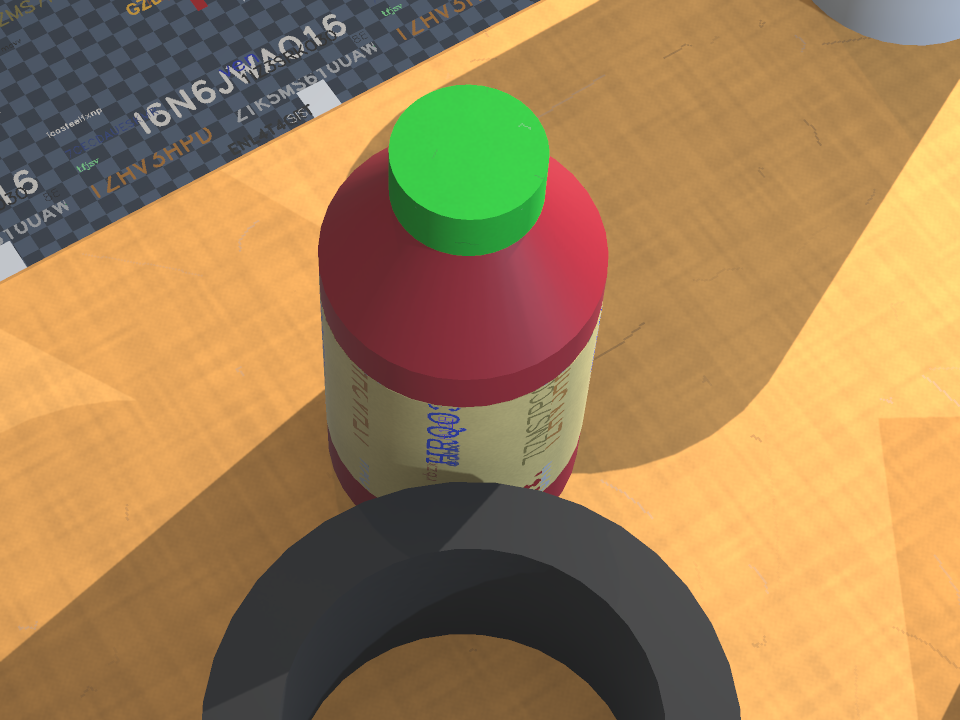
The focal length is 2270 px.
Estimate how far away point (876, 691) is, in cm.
50.0
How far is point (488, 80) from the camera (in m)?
0.573
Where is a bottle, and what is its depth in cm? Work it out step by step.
Location: (459, 303)
Endpoints: (320, 298), (604, 287)
Apparent size = √((604 − 320)² + (298 − 287)²) = 284 px
Actual size ≈ 5.6 cm
Distance from the camera = focal length × actual size ÷ apparent size = 2270 × 5.6 ÷ 284 = 44.8 cm
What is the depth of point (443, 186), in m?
0.418
